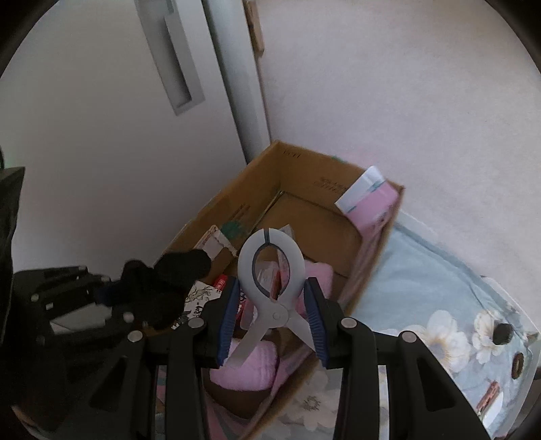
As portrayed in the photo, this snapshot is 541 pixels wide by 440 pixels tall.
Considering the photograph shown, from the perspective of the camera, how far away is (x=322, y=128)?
28.4 centimetres

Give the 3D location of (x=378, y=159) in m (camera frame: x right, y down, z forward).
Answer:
(0.151, -0.097, 0.249)

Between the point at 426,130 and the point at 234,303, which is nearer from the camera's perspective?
the point at 234,303

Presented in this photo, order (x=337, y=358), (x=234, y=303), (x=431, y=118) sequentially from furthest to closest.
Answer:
1. (x=431, y=118)
2. (x=234, y=303)
3. (x=337, y=358)

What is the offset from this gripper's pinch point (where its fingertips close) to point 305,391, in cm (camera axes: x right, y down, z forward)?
(4.0, 14.7, 5.2)

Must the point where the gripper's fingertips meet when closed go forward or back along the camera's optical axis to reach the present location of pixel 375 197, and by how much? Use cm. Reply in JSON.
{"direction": "forward", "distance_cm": 10.1}

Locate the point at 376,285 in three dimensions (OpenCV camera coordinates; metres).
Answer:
(0.137, 0.071, 0.234)

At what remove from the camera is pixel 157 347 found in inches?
2.62

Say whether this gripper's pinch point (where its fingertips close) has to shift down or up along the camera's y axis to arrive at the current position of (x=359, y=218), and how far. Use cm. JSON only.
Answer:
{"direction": "up", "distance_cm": 5.2}

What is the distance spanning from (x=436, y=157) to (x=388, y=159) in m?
0.070

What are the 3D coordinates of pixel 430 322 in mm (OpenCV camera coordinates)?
(209, 120, 188)

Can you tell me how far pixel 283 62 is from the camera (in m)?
0.228

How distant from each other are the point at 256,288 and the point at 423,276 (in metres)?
0.246

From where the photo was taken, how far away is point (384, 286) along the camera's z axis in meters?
0.232

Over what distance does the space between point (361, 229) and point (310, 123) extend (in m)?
0.180

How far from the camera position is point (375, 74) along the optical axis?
16.3cm

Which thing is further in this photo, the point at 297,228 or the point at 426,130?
the point at 297,228

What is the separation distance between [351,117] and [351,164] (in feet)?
0.231

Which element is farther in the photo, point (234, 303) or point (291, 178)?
point (291, 178)

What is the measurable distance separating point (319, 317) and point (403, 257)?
229mm

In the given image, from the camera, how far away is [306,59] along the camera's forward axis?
205 mm

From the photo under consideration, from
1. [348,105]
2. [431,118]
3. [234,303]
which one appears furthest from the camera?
[348,105]

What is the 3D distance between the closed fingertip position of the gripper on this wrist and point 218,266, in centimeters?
14.3

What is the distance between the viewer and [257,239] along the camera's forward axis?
0.131 meters

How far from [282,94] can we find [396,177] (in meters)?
0.213

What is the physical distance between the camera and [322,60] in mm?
194

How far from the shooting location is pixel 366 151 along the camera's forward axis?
25.5 cm
